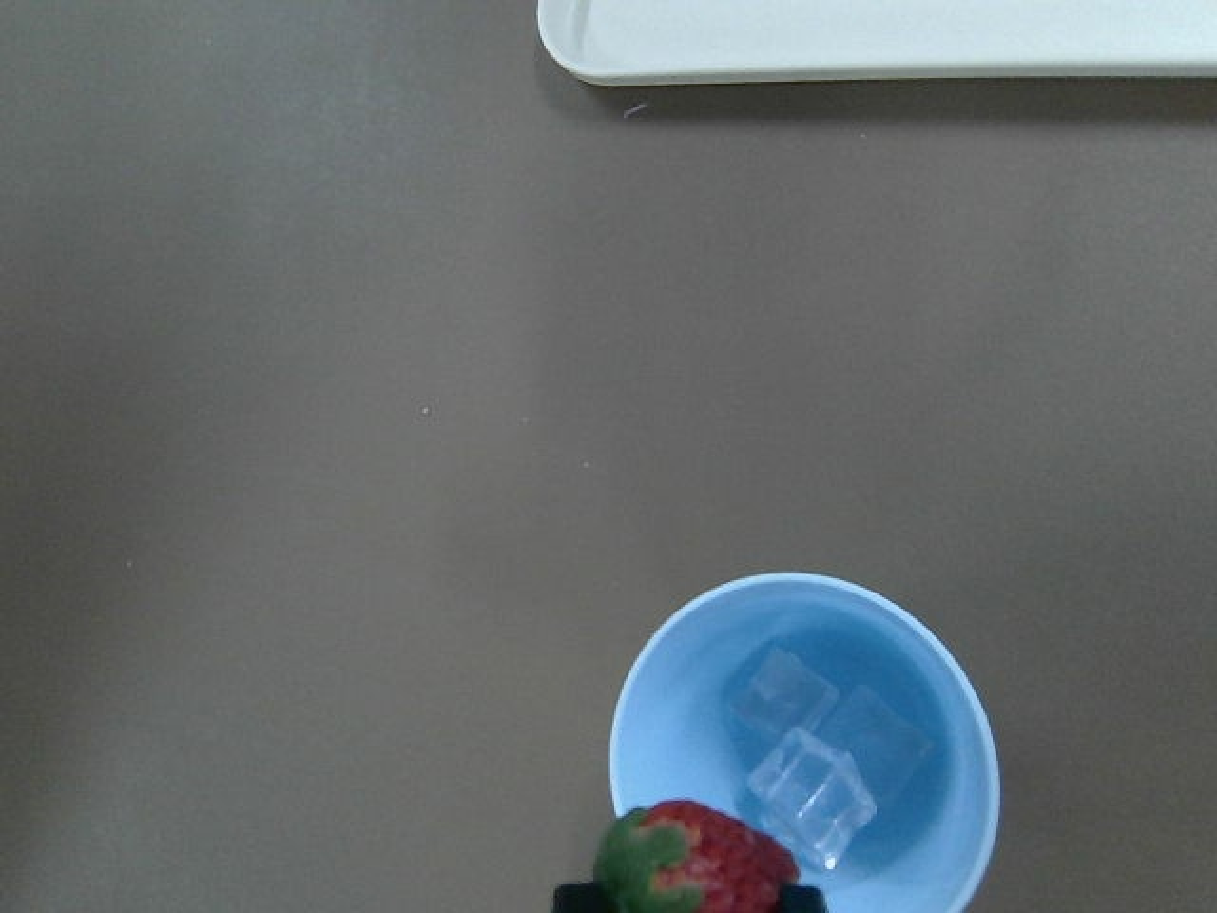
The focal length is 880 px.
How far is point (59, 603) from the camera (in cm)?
36.4
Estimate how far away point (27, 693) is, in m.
0.36
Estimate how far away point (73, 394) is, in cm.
38.8
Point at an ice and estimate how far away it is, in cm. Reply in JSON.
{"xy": [809, 788], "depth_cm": 22.7}
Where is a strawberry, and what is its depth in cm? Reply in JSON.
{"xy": [674, 856], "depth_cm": 13.7}
